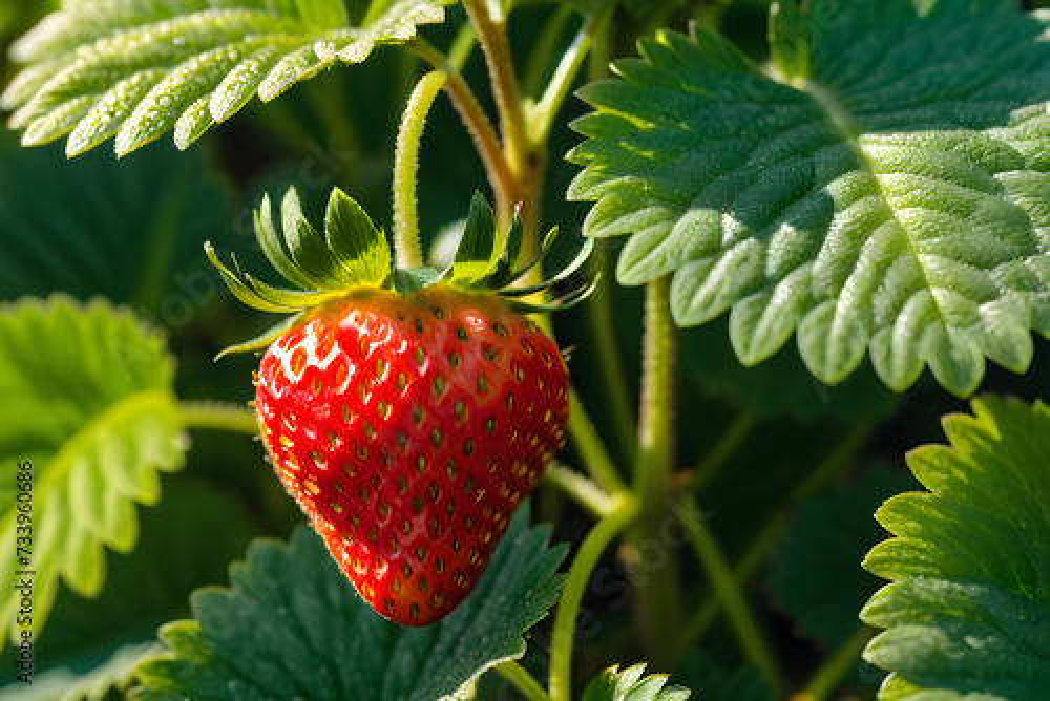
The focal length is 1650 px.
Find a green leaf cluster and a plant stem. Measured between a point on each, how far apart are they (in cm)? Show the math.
Green leaf cluster: at (374, 259), depth ≈ 16.9 cm
Plant stem: at (656, 473), depth ≈ 21.2 cm
Difference across the image ≈ 4.1 cm
Depth difference = 21.2 - 16.9 = 4.3 cm
Straight-line distance = √(difference across the image² + depth difference²) = √(4.1² + 4.3²) = 5.9 cm
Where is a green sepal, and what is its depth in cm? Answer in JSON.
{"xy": [309, 246], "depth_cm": 16.7}
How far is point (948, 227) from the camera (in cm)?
16.4
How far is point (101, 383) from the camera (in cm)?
23.5
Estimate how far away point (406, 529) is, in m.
0.169
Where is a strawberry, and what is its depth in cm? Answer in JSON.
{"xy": [406, 401], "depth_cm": 16.7}
